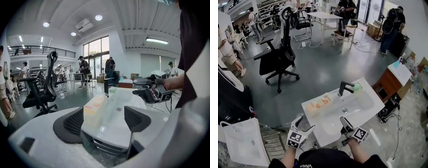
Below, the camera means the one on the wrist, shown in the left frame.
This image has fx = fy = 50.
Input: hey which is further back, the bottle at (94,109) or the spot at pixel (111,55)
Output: The spot at pixel (111,55) is further away.
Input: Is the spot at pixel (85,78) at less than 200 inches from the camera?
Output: yes
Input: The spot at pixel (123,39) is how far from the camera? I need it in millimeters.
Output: I'd say 1866 millimeters.
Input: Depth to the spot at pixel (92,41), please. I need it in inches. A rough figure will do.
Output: Depth: 182 inches.
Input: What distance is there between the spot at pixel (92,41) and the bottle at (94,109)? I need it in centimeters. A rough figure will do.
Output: Around 674 centimeters.
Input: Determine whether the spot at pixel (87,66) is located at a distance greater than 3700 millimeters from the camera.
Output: no
